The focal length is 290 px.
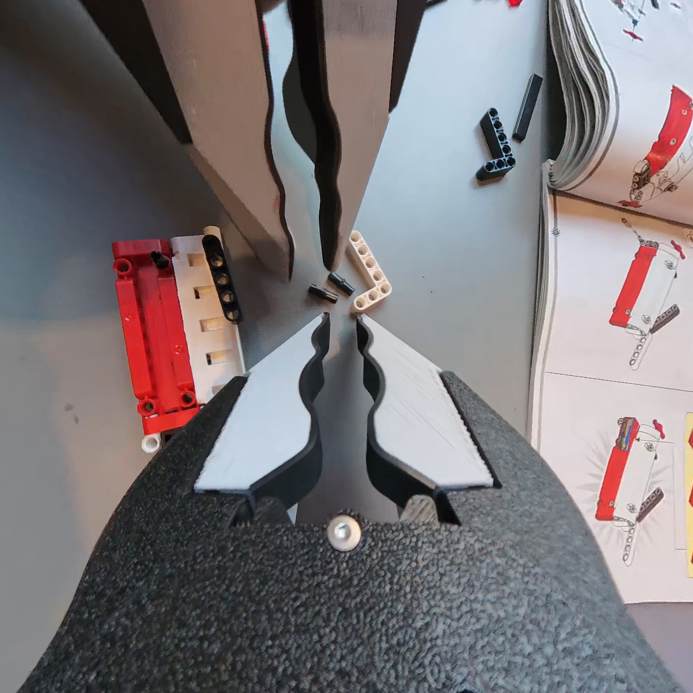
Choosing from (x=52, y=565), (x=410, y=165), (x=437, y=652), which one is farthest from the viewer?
(x=410, y=165)

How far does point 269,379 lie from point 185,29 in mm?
88

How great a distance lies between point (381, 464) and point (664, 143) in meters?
0.231

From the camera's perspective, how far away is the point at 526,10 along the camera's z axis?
200 millimetres

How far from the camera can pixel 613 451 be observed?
0.184 m

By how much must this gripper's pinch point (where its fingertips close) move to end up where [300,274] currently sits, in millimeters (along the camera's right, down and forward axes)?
(-24, -25, 4)

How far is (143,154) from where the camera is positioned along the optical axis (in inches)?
5.72

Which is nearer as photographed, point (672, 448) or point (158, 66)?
point (158, 66)

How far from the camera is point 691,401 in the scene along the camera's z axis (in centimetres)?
19.6

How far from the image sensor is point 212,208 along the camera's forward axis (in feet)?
0.491

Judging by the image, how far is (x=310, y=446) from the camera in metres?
0.072

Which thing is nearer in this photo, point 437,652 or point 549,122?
point 437,652

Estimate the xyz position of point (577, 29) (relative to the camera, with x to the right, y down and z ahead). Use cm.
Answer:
(14.2, -19.5, 17.9)

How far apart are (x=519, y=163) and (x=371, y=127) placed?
0.144 m

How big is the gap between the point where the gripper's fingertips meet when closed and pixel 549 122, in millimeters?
199

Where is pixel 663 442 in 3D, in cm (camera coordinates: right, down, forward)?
(20.9, 6.3, 19.1)

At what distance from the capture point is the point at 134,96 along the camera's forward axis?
14.6 cm

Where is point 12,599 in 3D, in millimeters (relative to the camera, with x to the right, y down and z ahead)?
(-139, 105, 121)

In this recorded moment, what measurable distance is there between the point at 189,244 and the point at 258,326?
0.164 feet

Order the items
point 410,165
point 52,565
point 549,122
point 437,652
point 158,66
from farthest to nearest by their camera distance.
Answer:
point 549,122, point 410,165, point 52,565, point 158,66, point 437,652

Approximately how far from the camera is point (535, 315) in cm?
18.3

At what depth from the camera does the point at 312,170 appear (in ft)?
0.532

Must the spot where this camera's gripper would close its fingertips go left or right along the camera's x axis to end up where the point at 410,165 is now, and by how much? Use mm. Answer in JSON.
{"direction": "right", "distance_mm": 39}

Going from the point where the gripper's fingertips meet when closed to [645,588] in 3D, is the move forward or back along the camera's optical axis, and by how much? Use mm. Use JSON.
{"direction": "forward", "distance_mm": 27}

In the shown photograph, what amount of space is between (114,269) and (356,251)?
0.113 metres

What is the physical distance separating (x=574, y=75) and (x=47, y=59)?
283 mm

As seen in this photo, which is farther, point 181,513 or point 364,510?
point 364,510
